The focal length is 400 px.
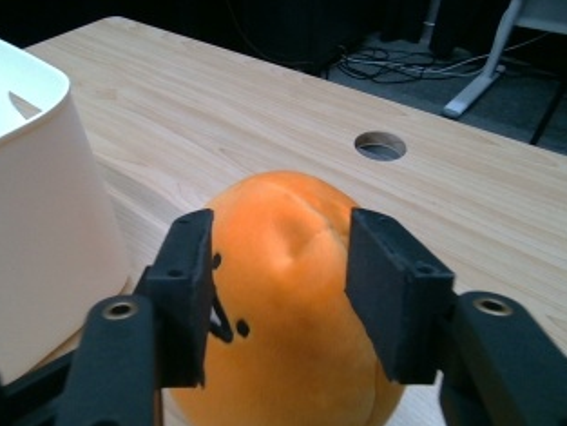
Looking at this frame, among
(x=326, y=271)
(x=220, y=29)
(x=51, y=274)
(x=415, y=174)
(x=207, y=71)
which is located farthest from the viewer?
(x=220, y=29)

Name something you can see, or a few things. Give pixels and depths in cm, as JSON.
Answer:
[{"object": "bin", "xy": [0, 176], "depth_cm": 15.2}, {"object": "orange toy", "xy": [290, 356], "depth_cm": 11.8}]

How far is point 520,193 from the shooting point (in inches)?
13.98

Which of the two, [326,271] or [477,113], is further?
[477,113]

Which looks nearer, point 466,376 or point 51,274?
point 466,376

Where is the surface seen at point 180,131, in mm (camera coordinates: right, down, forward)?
(-110, -87, 412)

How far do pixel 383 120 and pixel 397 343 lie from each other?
38.3cm

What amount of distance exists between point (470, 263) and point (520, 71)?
1908 mm

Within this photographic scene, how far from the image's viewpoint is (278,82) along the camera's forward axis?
0.486 m

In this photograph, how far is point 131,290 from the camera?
0.889 ft

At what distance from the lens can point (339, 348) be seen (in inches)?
4.38

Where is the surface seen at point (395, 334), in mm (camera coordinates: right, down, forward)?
(21, 23, 78)

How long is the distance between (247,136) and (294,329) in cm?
31.6

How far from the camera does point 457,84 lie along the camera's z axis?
5.826ft

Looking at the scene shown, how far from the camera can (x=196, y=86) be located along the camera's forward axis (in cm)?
48.1

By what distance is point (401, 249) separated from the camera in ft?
0.270

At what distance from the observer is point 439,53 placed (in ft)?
6.388

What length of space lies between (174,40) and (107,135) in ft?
0.816
